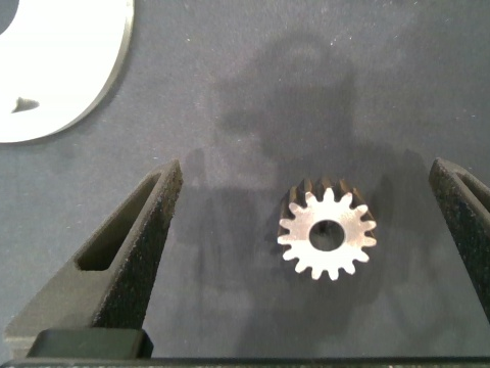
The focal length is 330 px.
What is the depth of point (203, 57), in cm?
14.8
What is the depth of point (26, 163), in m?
0.168
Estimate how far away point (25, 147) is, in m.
0.166
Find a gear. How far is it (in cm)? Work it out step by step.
Pixel: (322, 202)
Opposite edges: (280, 229), (372, 229)
Apparent size = 372 − 280 = 92 px
True size ≈ 3.9 cm
Depth = focal length × true size / apparent size = 330 × 3.9 / 92 = 14.0 cm
